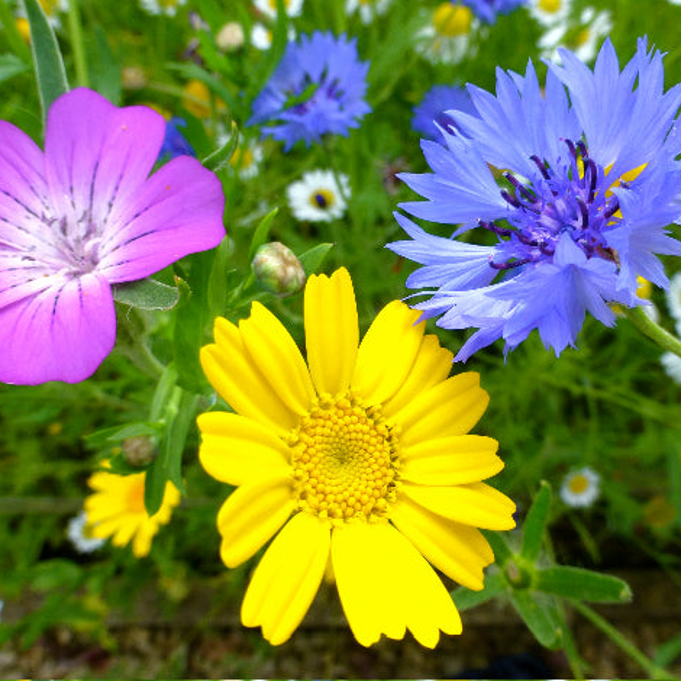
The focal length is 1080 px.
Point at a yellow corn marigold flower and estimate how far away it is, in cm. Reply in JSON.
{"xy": [349, 465], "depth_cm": 13.3}
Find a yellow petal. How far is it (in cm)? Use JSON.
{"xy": [287, 578], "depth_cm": 12.3}
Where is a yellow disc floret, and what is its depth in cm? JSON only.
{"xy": [345, 460], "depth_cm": 13.4}
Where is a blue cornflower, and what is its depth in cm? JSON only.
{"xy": [557, 199], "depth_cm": 12.4}
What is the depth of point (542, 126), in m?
0.128
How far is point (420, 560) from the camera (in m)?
0.128
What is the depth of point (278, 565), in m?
0.124
